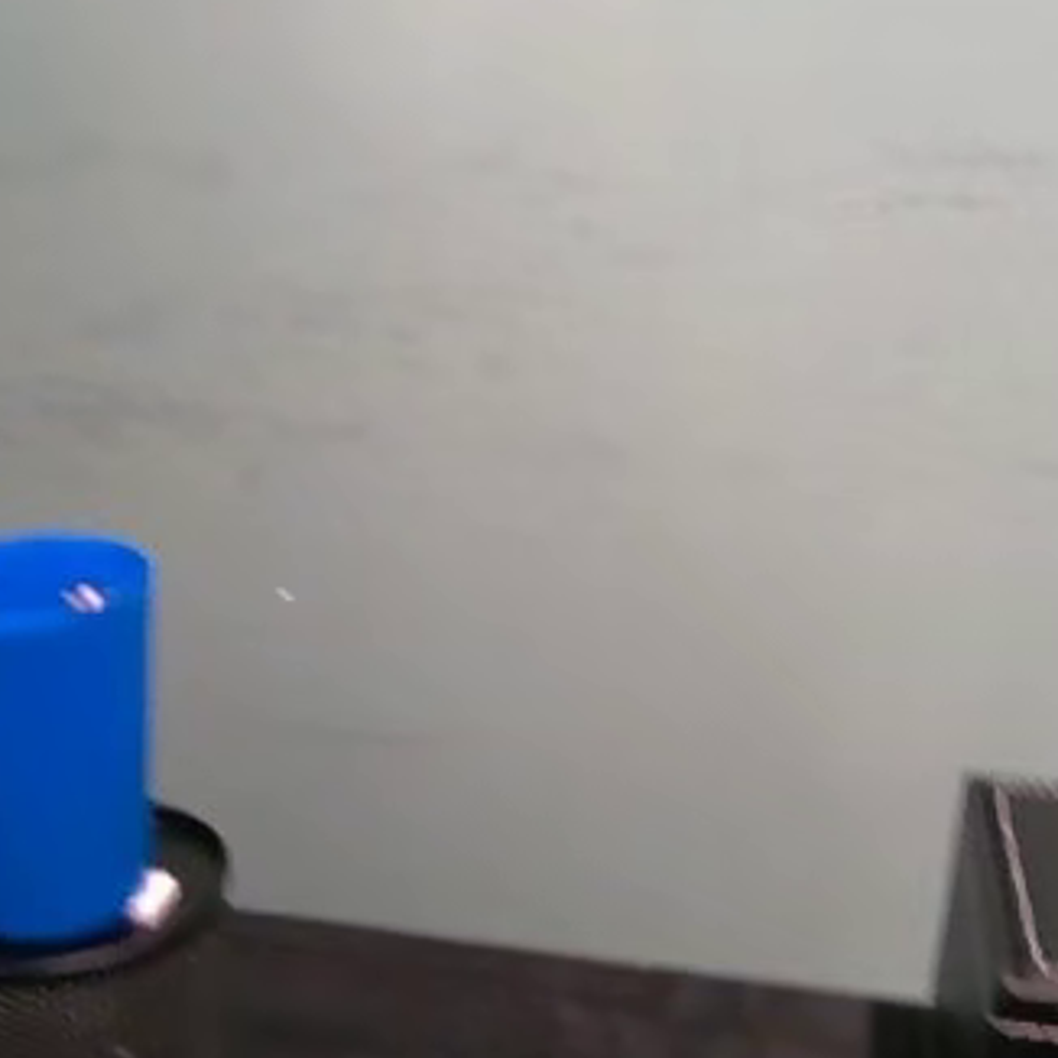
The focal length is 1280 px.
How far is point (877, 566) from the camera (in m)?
0.693
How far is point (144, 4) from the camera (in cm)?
68.0
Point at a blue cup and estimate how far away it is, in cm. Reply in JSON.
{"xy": [11, 644], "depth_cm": 25.7}
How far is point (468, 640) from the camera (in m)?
0.766
